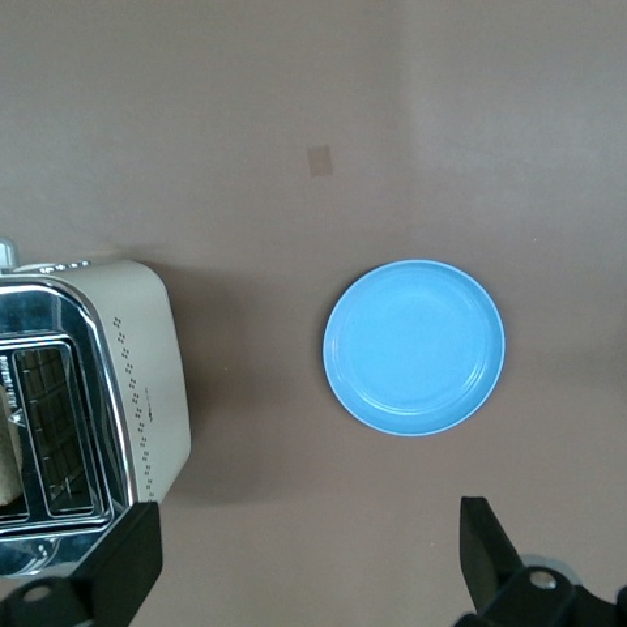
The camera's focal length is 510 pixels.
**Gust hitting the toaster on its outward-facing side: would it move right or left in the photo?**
Right

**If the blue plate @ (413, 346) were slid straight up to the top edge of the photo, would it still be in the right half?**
Yes

